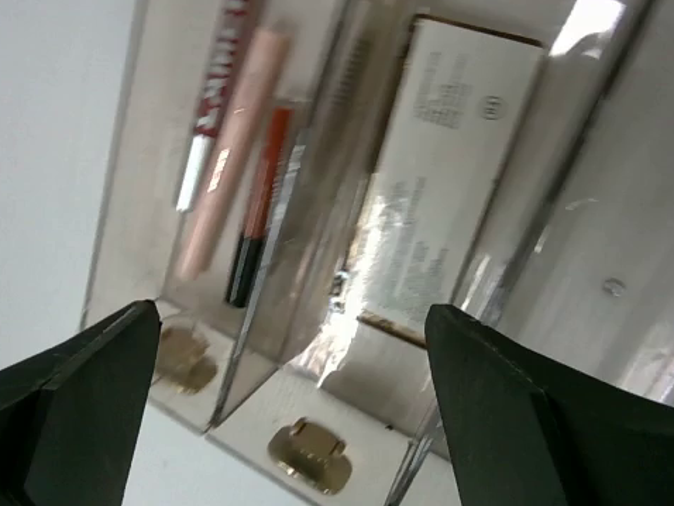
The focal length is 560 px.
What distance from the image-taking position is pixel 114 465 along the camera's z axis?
0.376 ft

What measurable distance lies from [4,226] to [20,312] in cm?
5.9

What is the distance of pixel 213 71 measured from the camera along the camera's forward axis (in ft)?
0.791

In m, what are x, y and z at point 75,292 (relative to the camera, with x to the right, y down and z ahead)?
(-0.161, 0.024, 0.329)

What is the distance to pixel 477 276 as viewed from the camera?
0.236 metres

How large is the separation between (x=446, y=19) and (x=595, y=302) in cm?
12.4

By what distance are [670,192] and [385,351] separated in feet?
0.422

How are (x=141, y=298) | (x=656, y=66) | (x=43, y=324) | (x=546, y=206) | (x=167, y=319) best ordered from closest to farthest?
(x=656, y=66) < (x=546, y=206) < (x=167, y=319) < (x=141, y=298) < (x=43, y=324)

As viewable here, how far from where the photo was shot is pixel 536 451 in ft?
0.280

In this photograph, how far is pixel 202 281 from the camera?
0.287 metres

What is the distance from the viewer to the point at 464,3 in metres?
0.210

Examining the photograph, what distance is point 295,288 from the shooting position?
0.880ft

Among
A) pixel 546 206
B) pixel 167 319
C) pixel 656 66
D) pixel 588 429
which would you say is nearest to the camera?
pixel 588 429

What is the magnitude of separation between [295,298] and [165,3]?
0.509 ft

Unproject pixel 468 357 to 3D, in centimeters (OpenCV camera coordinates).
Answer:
(2.7, 2.1, 11.6)

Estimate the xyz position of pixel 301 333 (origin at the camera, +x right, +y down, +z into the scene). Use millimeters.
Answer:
(-18, 39, 273)

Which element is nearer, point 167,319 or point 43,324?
point 167,319

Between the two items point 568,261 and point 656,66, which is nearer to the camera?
point 656,66

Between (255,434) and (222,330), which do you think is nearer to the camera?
(255,434)

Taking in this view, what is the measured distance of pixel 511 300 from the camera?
0.236 meters

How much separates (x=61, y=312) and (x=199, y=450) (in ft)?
0.403

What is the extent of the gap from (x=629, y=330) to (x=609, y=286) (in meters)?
0.019

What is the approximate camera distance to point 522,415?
90 millimetres
